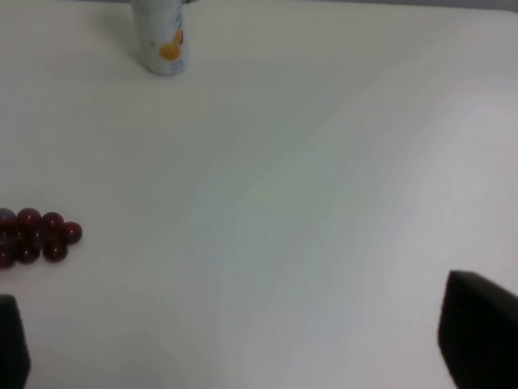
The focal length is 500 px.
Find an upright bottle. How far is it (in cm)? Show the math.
Location: (163, 41)
Endpoints: (137, 39), (184, 34)
Span in pixels = √((184 − 137)² + (39 − 34)²) = 47 px
Physical span ≈ 4.8 cm
Depth = focal length × physical span / span in pixels = 500 × 4.8 / 47 = 51.1 cm
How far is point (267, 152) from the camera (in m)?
0.475
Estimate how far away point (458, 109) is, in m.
0.509
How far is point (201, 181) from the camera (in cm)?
45.5
